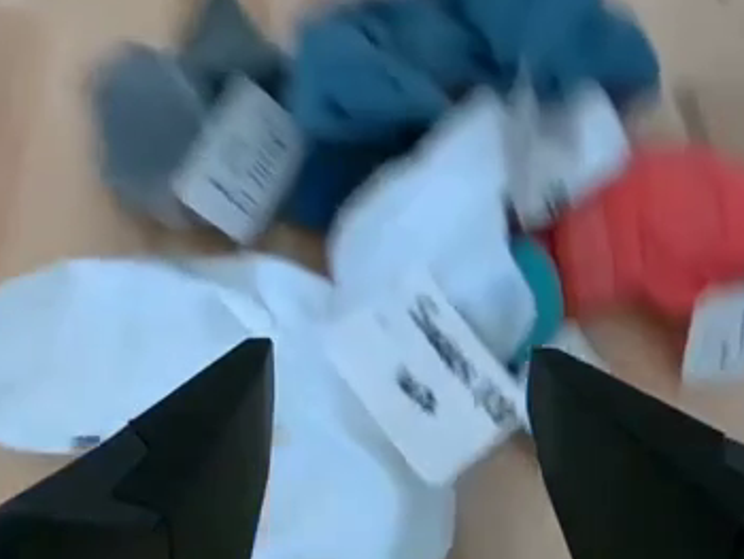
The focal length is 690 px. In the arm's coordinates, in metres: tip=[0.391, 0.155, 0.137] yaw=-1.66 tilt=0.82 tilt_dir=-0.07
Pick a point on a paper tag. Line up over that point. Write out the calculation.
Paper tag: pixel (241, 166)
Going straight down, the gripper lands at: (388, 466)
Error right in the picture ≈ -0.048 m
Error up in the picture ≈ 0.104 m
Picture right, in the arm's axes = (cos(yaw), sin(yaw)) = (cos(-1.66), sin(-1.66)) = (-0.089, -0.996)
Picture up, in the arm's axes = (-sin(yaw), cos(yaw)) = (0.996, -0.089)
Move = error right * picture right + error up * picture up = -0.048 * (-0.089, -0.996) + 0.104 * (0.996, -0.089) = (0.108, 0.039) m
Target = tip + move = (0.391, 0.155) + (0.108, 0.039) = (0.499, 0.194) m
Length of the move = sqrt(0.108^2 + 0.039^2) = 0.115 m
Lined up before moving (within 0.02 m)? 0.115 >= 0.02, so no
